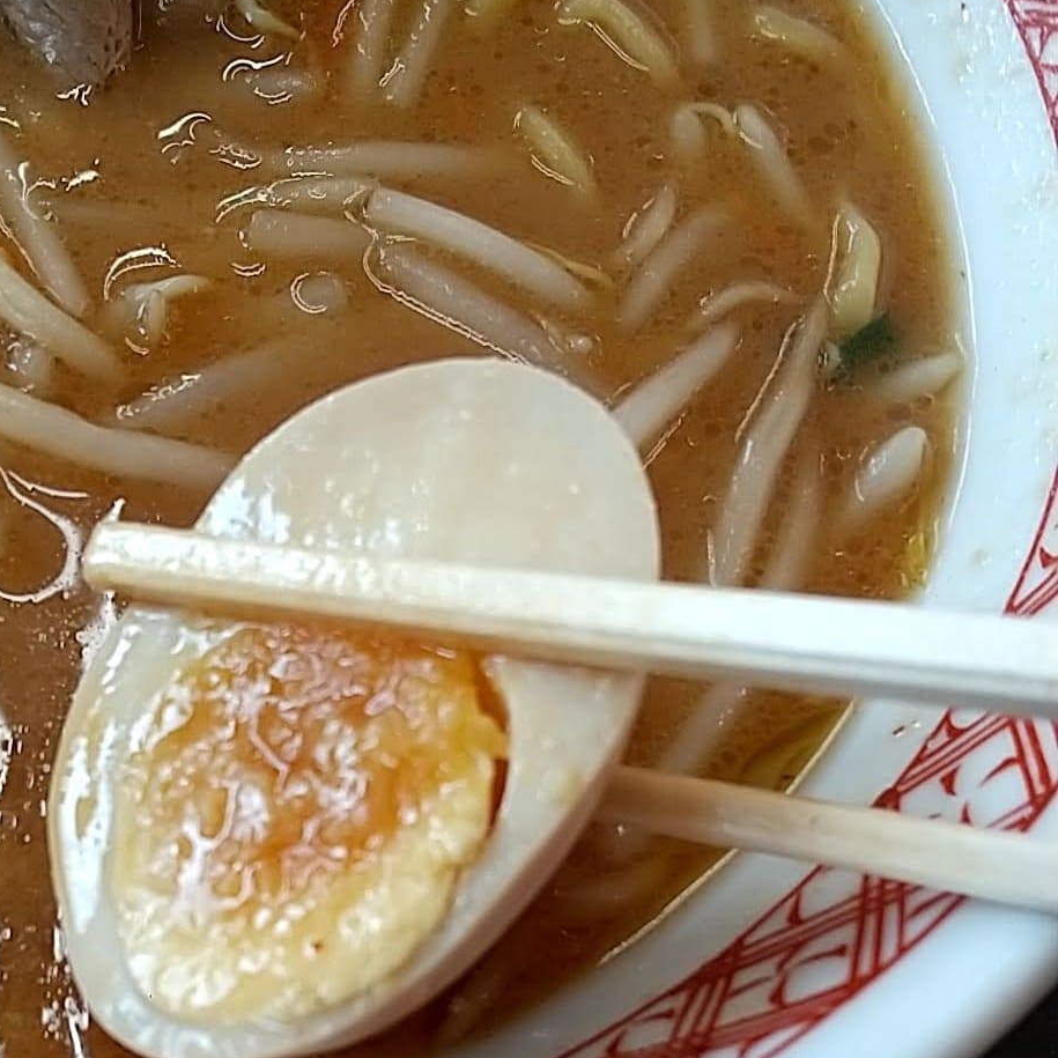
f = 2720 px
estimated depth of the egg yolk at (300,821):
186 mm
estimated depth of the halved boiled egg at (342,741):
188 mm
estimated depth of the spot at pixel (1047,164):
243 mm
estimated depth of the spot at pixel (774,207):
253 mm
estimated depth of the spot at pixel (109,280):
248 mm
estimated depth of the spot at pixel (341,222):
251 mm
